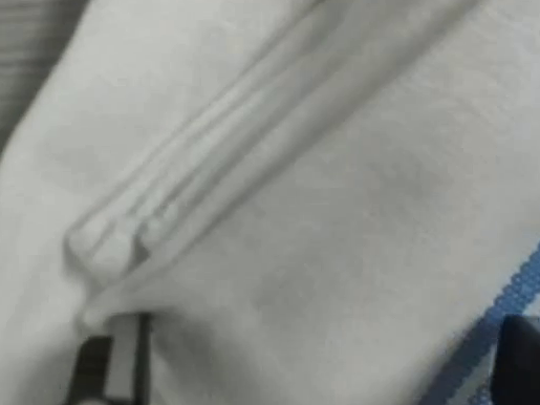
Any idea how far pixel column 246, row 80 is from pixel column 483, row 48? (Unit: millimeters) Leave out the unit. 44
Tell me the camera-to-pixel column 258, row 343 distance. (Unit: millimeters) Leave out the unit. 154
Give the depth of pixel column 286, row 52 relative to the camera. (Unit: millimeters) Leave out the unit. 155
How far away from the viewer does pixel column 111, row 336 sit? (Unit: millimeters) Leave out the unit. 148
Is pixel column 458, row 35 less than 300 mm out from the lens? yes
